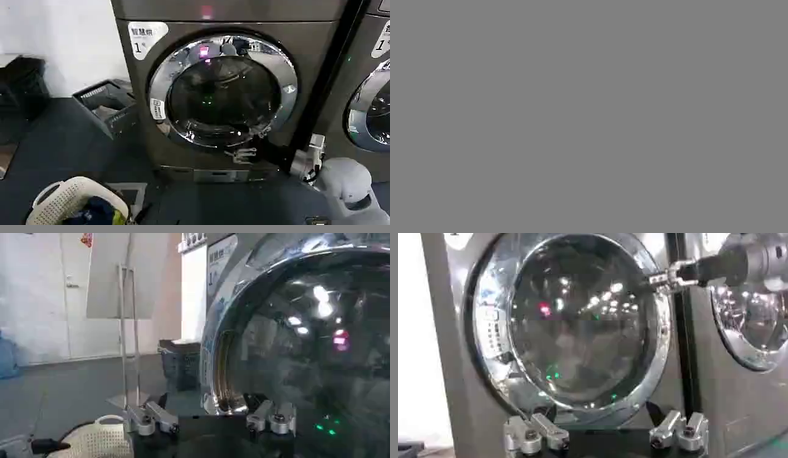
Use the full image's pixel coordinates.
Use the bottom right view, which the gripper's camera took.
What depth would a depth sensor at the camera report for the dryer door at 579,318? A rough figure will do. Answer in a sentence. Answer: From the lens, the dryer door at 579,318 is about 26 inches away.
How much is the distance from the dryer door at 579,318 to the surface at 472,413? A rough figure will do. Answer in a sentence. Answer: The direct distance between the dryer door at 579,318 and the surface at 472,413 works out to 14 inches.
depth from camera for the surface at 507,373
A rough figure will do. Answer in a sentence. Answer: The estimated depth of the surface at 507,373 from the camera is 20 inches.
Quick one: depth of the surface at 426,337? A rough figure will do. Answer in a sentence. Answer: The z-distance from the camera to the surface at 426,337 is 40 inches.
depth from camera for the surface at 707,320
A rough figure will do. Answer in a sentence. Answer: The surface at 707,320 has a depth from the camera of 31 inches.
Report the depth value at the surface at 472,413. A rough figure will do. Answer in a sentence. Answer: The surface at 472,413 appears at a camera distance of 19 inches.
